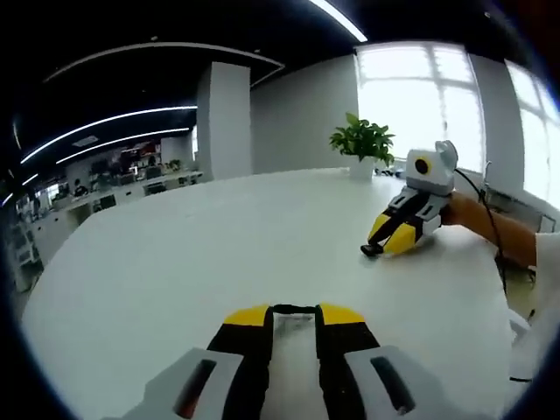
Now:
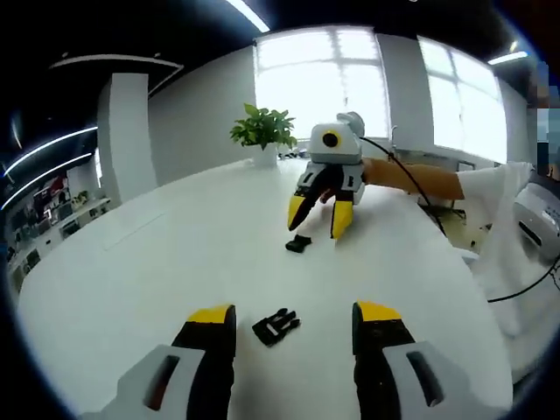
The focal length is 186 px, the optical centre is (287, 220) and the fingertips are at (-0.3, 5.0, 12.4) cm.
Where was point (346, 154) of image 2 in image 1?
[435, 183]
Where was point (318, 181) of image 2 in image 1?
[406, 205]
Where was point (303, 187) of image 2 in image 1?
[392, 208]
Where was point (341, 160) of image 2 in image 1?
[430, 189]
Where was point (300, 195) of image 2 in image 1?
[387, 214]
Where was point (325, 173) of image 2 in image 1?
[414, 199]
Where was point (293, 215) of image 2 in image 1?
[375, 231]
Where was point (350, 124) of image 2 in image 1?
[442, 153]
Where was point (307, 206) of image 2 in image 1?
[391, 226]
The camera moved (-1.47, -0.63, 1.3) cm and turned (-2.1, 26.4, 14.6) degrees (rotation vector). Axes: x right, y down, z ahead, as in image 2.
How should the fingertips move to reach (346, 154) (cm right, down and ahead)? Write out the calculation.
Match in image 1: (435, 183)
Lens distortion: too large to triangulate
Estimated depth ≈ 24.1 cm
Right of the camera ≈ 8.3 cm
Down from the camera ≈ -9.3 cm
From the fingertips = (right, down, depth) - fingertips = (8.3, -9.3, 24.1) - (-0.3, 5.0, 12.4) = (8.6, -14.3, 11.7) cm
Would the fingertips close on that exact spot? no
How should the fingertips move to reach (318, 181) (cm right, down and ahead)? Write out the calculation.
Match in image 1: (406, 205)
Lens distortion: too large to triangulate
Estimated depth ≈ 26.2 cm
Right of the camera = (x - centre x) · depth / focal length = (318 - 287) · 26.2 / 186 = 4.4 cm
Down from the camera = (y - centre y) · depth / focal length = (181 - 220) · 26.2 / 186 = -5.5 cm
From the fingertips = (right, down, depth) - fingertips = (4.4, -5.5, 26.2) - (-0.3, 5.0, 12.4) = (4.7, -10.5, 13.8) cm
Would the fingertips close on that exact spot? no
